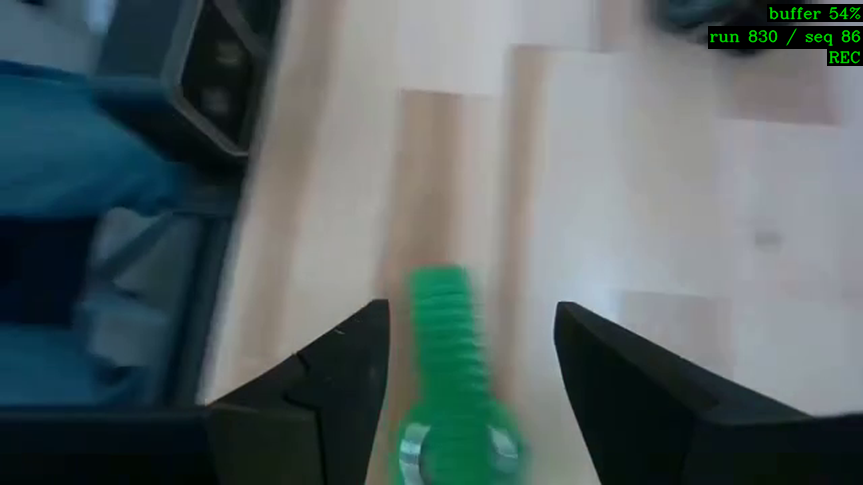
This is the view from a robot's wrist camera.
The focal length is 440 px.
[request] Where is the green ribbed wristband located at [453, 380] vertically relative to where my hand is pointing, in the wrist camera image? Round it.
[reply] Jog 0.03 meters down.
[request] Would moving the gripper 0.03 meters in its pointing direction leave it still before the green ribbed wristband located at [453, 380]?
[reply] No.
